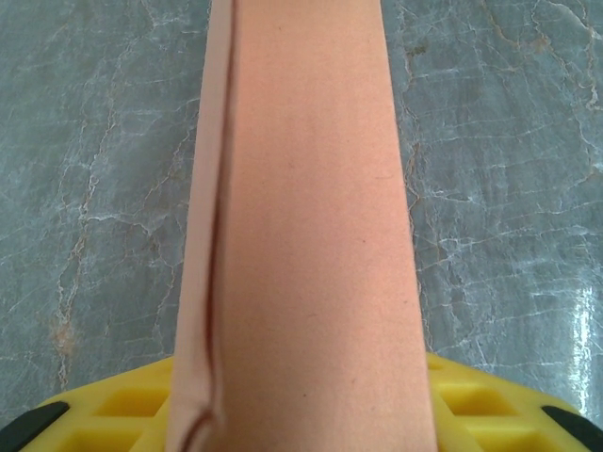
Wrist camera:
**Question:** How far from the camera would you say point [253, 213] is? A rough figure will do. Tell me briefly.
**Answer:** Point [253, 213] sits about 7 cm away.

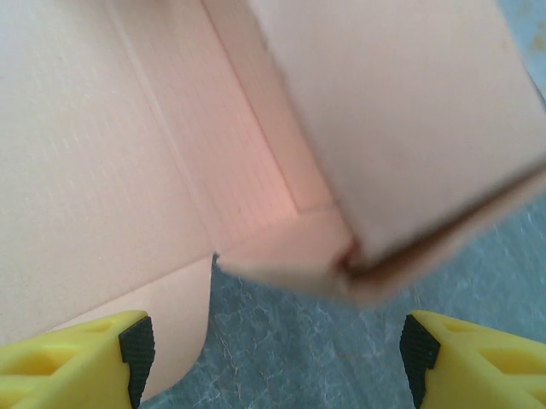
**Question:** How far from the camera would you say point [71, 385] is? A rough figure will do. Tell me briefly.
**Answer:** Point [71, 385] sits about 6 cm away.

